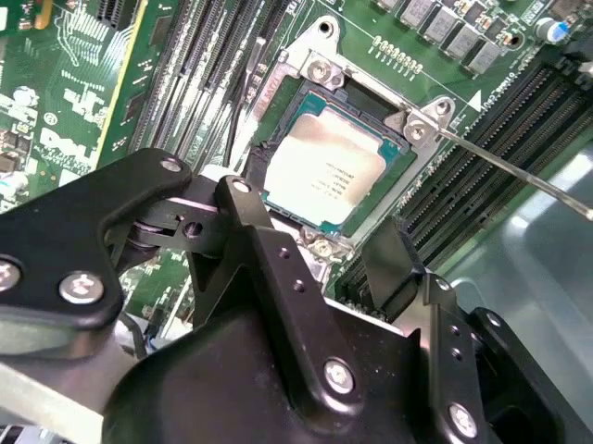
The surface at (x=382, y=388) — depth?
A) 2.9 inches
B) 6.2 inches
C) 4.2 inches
A) 2.9 inches
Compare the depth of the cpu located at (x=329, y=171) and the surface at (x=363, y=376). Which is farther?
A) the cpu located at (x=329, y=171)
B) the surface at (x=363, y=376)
A) the cpu located at (x=329, y=171)
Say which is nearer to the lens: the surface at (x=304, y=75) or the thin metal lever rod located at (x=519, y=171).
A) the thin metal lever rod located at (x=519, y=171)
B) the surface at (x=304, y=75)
A) the thin metal lever rod located at (x=519, y=171)
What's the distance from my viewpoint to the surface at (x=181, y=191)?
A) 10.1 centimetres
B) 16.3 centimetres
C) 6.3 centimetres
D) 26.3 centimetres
A) 10.1 centimetres
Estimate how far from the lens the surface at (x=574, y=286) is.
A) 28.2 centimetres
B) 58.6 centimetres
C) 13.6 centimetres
C) 13.6 centimetres
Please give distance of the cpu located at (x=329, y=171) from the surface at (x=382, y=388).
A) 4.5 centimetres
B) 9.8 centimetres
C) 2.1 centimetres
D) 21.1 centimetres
B) 9.8 centimetres
